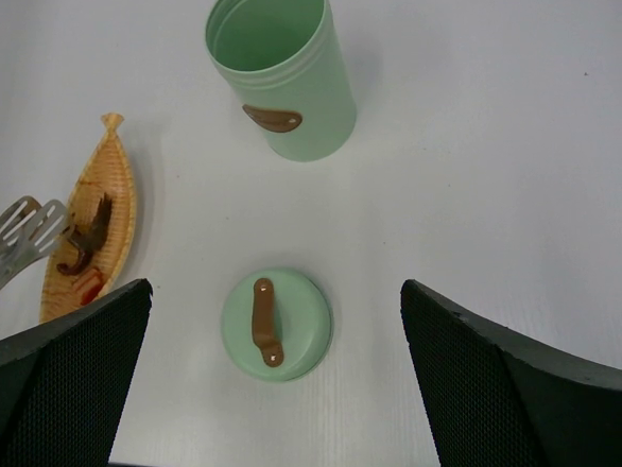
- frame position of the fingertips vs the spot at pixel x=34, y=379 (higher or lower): Higher.
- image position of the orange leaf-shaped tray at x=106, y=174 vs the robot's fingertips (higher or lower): Higher.
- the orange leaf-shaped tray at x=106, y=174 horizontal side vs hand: Left.
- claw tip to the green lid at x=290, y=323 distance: 23.9 centimetres.
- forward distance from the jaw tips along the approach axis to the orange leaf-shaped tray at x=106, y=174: 29.2 centimetres.
